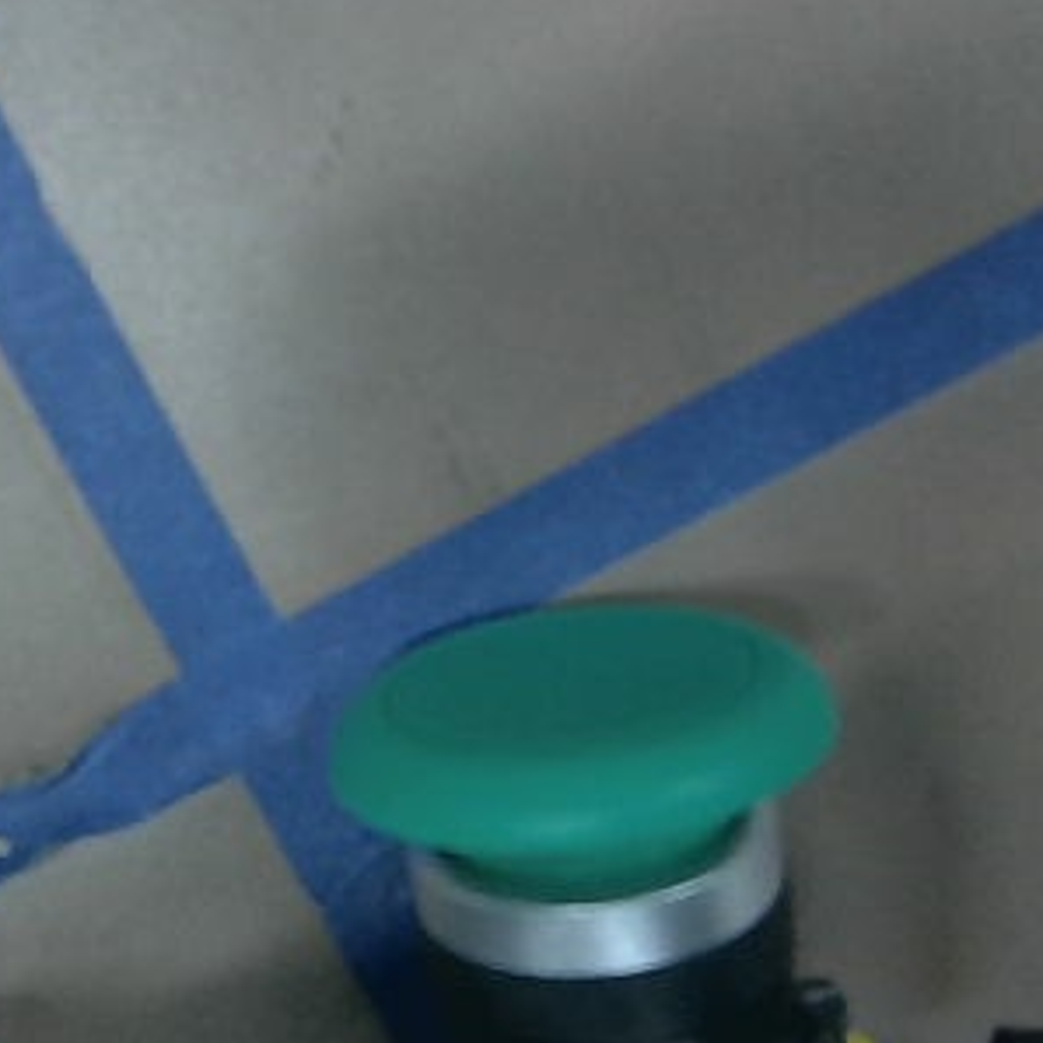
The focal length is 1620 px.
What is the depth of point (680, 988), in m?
0.12
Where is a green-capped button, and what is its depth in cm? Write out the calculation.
Pixel: (579, 750)
Opposite edges: (334, 752), (824, 752)
Size in the image = 824 - 334 = 490 px
Real size ≈ 3.9 cm
Distance = focal length · real size / size in the image = 1620 · 3.9 / 490 = 12.9 cm
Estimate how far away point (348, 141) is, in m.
0.14
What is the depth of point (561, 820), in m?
0.12
